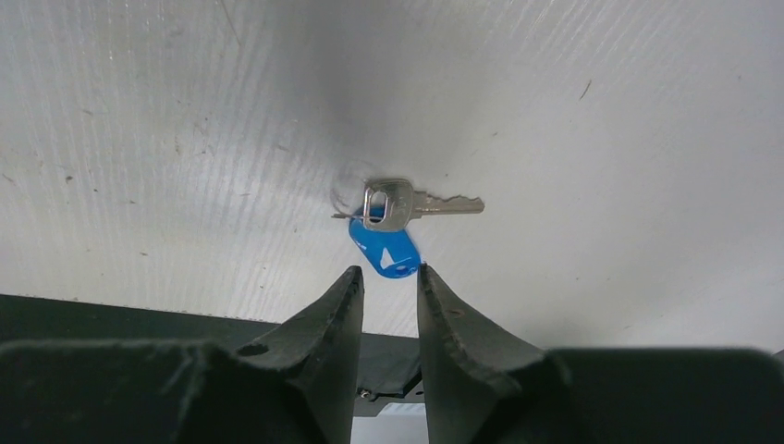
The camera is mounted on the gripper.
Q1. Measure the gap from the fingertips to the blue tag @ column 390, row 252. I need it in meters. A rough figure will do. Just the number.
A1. 0.03

